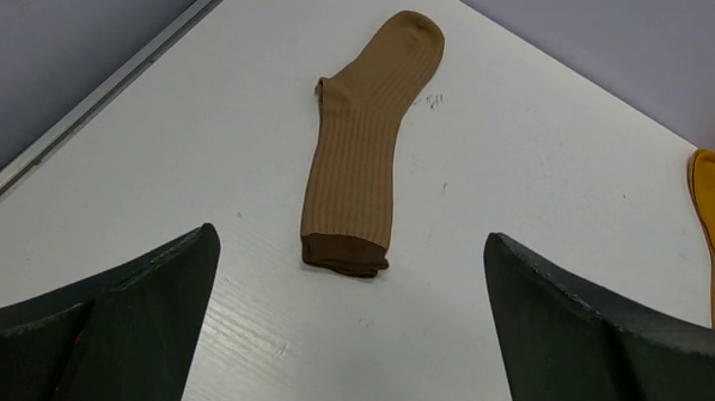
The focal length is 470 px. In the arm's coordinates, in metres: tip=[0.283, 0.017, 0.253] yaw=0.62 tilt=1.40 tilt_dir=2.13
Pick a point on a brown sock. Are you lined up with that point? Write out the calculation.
Brown sock: at (366, 99)
Going straight down, the gripper lands at: (264, 356)
Error right in the image ≈ 0.069 m
Error up in the image ≈ 0.245 m
Image right, in the arm's axes = (cos(yaw), sin(yaw)) = (cos(0.62), sin(0.62)) = (0.814, 0.581)
Image up, in the arm's axes = (-sin(yaw), cos(yaw)) = (-0.581, 0.814)
Move = error right × image right + error up × image up = 0.069 × (0.814, 0.581) + 0.245 × (-0.581, 0.814) = (-0.086, 0.240) m
Goal = tip + move = (0.283, 0.017) + (-0.086, 0.240) = (0.197, 0.257) m
Distance to move = √((-0.086)² + 0.240²) = 0.255 m
Lined up (within 0.02 m)? 0.255 ≥ 0.02, so no
